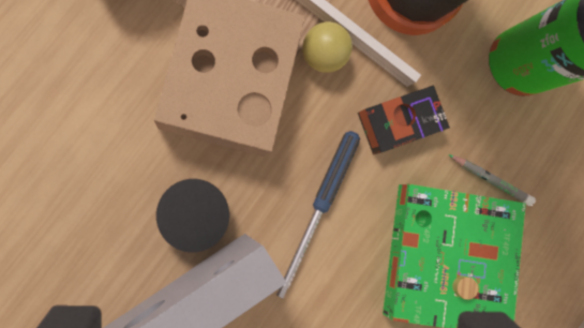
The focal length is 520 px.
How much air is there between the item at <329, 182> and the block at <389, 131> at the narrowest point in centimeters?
approx. 0.9 cm
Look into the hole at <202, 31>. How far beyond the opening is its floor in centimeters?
approx. 1.3 cm
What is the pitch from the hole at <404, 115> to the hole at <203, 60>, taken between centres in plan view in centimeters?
approx. 17.9 cm
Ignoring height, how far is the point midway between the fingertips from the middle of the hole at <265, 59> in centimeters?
approx. 14.0 cm
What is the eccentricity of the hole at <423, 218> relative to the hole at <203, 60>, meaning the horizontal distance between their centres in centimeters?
approx. 22.6 cm
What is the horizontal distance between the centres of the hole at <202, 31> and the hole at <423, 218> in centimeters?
approx. 24.1 cm
